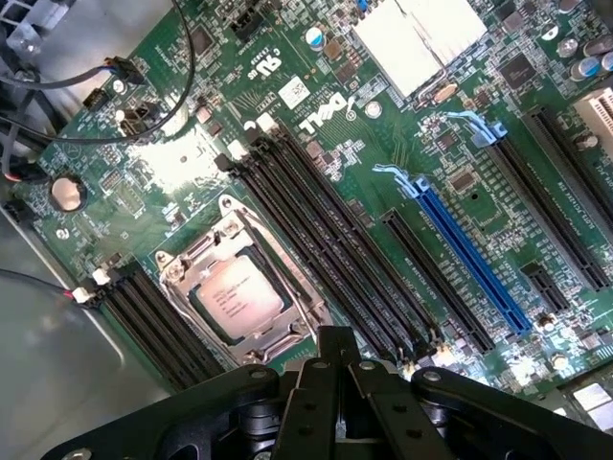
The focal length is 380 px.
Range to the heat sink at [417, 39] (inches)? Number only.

6.7

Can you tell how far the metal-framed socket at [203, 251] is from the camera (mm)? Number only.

219

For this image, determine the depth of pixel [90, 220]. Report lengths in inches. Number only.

9.2

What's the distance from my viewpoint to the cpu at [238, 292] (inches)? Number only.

8.5

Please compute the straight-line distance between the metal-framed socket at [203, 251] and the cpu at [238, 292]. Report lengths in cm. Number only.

3.1

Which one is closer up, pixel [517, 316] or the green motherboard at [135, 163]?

pixel [517, 316]

